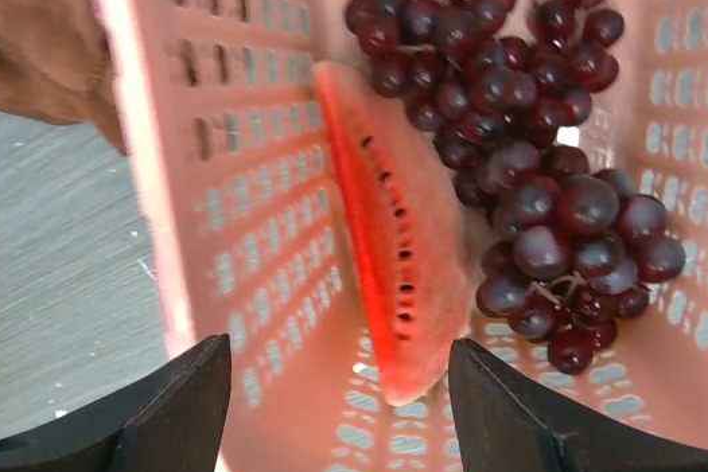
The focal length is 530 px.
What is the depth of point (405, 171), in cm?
24.0
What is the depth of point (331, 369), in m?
0.242
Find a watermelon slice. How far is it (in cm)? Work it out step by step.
Pixel: (401, 209)
Endpoints: (377, 95), (439, 379)
Apparent size = sqrt((439 - 377)**2 + (379 - 95)**2) = 291 px
Actual size ~ 13.3 cm
Depth = focal length * actual size / apparent size = 530 * 13.3 / 291 = 24.2 cm
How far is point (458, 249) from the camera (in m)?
0.266
